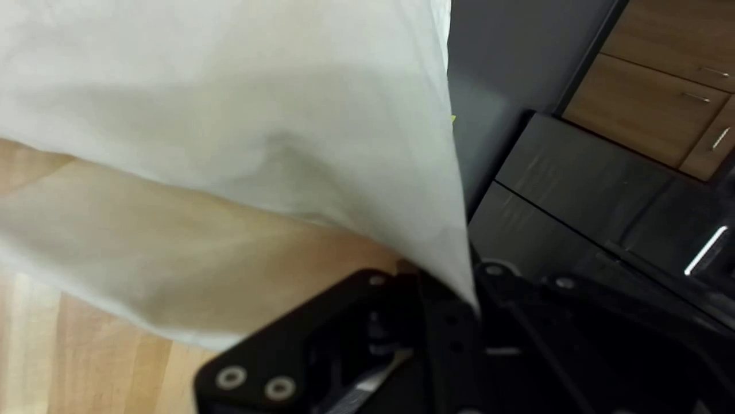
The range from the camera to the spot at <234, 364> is 3.4 inches.
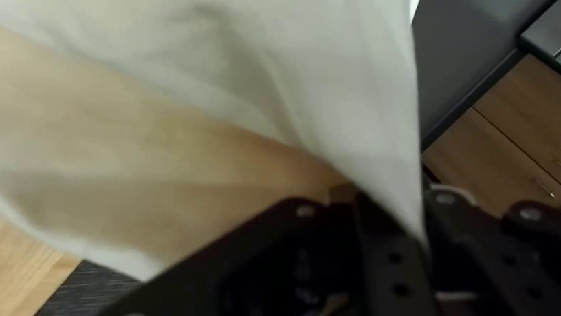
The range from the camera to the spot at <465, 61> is 80.2 inches.
